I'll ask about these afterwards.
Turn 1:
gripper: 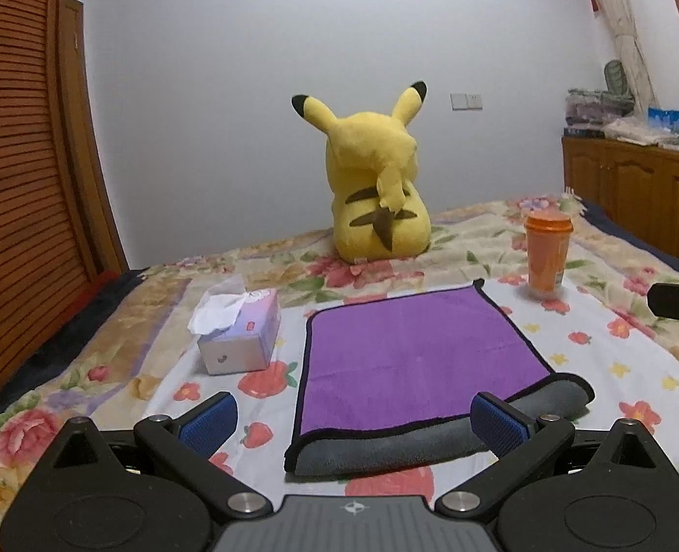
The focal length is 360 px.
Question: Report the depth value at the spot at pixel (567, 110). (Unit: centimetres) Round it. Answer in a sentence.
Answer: It's roughly 163 cm from the lens.

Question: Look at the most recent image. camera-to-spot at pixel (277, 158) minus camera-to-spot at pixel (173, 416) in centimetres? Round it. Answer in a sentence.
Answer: The spot at pixel (277, 158) sits 135 cm further back.

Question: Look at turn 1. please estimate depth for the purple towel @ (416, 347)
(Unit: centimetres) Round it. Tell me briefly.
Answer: Close to 46 cm.

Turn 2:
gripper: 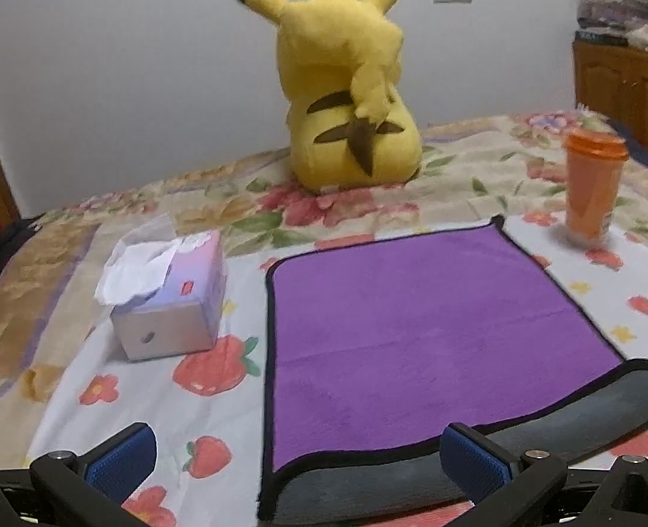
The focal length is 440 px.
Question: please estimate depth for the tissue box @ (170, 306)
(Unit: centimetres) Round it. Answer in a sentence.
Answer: It's 37 cm away.

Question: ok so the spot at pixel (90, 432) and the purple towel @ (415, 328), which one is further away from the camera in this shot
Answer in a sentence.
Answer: The purple towel @ (415, 328) is more distant.

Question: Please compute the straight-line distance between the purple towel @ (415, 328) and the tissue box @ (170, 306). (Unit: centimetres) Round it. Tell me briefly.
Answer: Around 22 cm.

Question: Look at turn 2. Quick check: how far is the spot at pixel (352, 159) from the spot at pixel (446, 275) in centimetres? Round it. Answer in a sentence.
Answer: My estimate is 33 cm.

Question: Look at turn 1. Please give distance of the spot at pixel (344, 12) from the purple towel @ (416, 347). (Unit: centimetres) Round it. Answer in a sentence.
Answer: The distance is about 176 cm.

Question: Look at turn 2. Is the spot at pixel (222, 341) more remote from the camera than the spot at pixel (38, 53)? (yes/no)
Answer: no

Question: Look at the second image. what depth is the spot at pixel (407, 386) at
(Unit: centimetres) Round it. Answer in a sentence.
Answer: The camera is 32 cm from the spot at pixel (407, 386).

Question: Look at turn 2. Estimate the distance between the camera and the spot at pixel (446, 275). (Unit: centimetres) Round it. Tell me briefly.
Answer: Maybe 45 cm.

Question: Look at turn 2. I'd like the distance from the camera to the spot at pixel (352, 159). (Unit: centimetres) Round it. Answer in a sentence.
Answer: The camera is 71 cm from the spot at pixel (352, 159).

